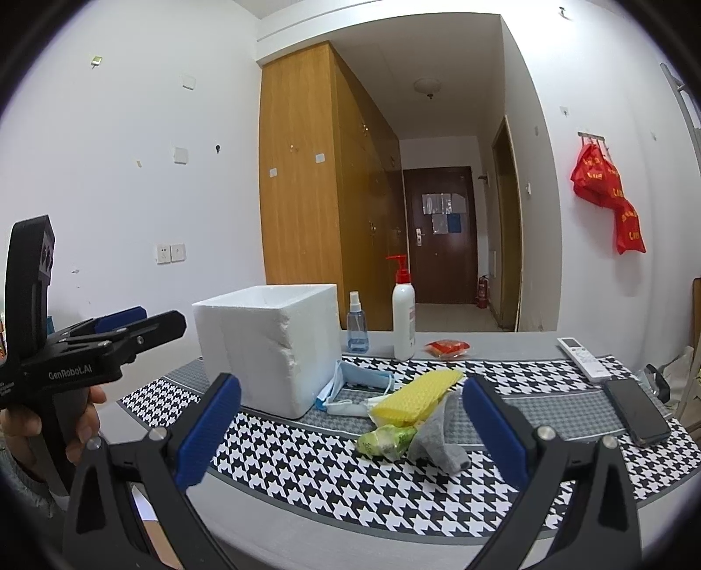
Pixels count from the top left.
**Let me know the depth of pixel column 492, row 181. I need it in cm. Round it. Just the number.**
263

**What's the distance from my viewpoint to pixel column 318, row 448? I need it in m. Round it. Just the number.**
0.28

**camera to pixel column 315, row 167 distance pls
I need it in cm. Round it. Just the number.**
154

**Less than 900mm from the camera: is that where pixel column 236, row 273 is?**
no

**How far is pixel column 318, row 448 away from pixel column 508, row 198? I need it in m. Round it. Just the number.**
2.90

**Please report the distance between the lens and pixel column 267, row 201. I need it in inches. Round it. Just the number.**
67

